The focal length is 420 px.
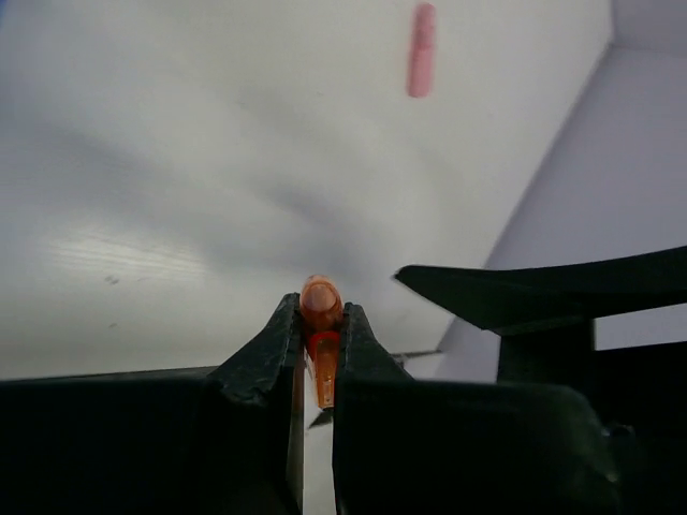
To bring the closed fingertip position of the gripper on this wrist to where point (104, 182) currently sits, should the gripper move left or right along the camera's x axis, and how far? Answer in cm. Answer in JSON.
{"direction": "left", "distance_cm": 15.0}

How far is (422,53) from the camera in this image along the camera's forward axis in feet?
1.449

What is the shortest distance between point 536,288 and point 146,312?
296 mm

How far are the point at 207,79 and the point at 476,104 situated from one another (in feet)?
1.343

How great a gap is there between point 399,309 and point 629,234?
17.39 inches

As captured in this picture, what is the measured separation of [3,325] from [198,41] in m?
0.223

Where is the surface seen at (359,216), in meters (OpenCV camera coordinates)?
(0.018, -0.053, 0.499)

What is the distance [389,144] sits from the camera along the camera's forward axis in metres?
0.476

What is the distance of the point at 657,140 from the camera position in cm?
74.0

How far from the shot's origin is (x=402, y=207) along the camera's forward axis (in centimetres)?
56.2

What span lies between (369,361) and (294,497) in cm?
3.0

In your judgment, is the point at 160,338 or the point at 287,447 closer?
the point at 287,447

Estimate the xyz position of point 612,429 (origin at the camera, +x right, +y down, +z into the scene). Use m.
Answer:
(0.103, 0.065, 0.160)

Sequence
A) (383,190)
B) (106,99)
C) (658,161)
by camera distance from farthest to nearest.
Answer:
(658,161) > (383,190) > (106,99)

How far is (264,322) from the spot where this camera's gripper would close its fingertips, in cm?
32.7

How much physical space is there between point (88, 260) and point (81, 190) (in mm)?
51

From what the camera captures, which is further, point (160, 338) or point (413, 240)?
point (413, 240)

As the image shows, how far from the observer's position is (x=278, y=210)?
1.309ft

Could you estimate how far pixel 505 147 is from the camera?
0.718 metres

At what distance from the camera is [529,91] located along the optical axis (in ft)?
2.257

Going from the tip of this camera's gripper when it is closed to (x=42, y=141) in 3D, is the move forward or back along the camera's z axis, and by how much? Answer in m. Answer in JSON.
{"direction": "forward", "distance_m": 0.088}

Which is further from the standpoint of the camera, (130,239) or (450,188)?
(450,188)

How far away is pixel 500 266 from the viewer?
874 millimetres

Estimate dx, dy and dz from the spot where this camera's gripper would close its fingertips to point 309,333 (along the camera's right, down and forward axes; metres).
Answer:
(-0.003, 0.002, -0.041)

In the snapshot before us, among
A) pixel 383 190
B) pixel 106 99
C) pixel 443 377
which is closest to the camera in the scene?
pixel 106 99

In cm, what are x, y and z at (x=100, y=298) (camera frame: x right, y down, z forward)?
(-17.9, 2.8, 30.8)

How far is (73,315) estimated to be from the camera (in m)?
0.299
